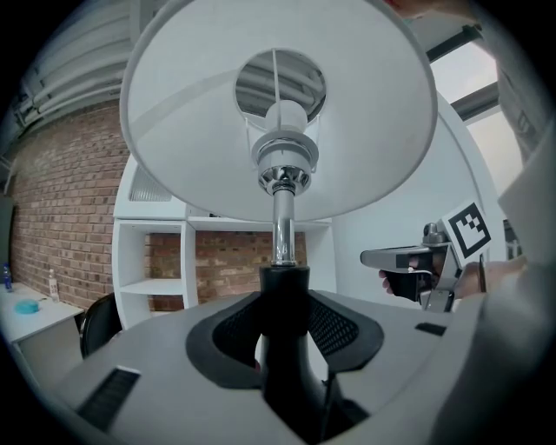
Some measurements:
> Depth to the chrome tube at (282, 229), please.
9.8cm.
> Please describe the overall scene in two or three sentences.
The fisheye view shows an indoor room with a brick wall, white shelving and a white table on the left. A lamp with a white shade and a shiny metal stem stands in the centre foreground. On the right, a hand holds a device bearing a square black-and-white marker.
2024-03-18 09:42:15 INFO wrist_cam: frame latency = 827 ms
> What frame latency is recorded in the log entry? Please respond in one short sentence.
The recorded frame latency is 827 ms.
> How far is the point at (215, 262) from me, looking through this camera?
68.7cm.
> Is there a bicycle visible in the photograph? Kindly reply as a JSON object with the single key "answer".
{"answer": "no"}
> The point at (228, 263) vs the point at (346, 234): is the first one nearer the camera?
Yes.
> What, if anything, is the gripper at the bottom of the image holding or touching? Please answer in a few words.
The stem of a lamp.
